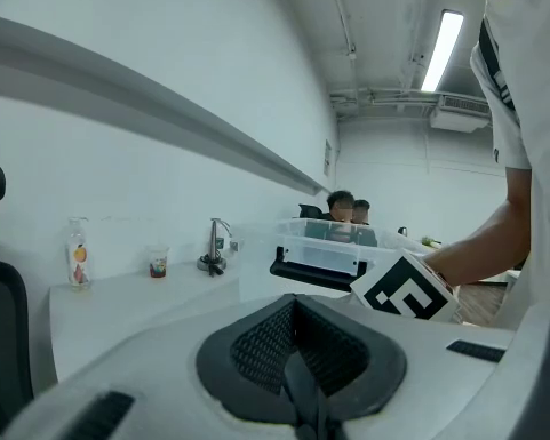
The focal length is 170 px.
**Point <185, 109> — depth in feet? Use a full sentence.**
From the look of it, point <185, 109> is 2ft from the camera.

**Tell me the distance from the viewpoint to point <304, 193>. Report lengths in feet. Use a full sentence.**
Point <304, 193> has a depth from the camera of 7ft.

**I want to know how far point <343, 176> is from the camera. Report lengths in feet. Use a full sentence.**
From the lens, point <343, 176> is about 10ft away.

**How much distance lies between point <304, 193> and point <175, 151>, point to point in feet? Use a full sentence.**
The segment joining point <304, 193> and point <175, 151> has a length of 6ft.

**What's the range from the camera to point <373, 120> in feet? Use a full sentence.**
In camera coordinates, point <373, 120> has a depth of 9ft.

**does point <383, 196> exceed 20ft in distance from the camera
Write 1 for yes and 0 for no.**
0

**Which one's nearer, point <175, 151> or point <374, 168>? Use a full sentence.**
Comparing how far point <175, 151> and point <374, 168> are from the camera, the nearer is point <175, 151>.

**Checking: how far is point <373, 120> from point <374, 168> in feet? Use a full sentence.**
Point <374, 168> lies at a distance from point <373, 120> of about 3ft.

